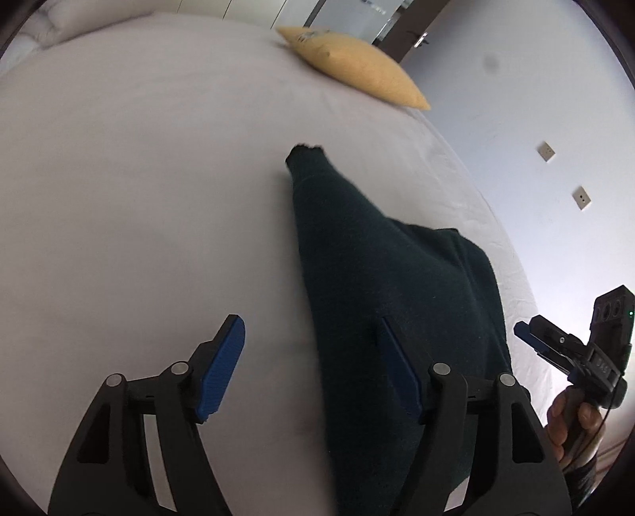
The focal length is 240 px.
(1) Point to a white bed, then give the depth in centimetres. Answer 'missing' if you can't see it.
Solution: column 139, row 199, 20.7 centimetres
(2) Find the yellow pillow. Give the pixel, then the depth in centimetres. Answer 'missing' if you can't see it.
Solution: column 357, row 68, 51.7 centimetres
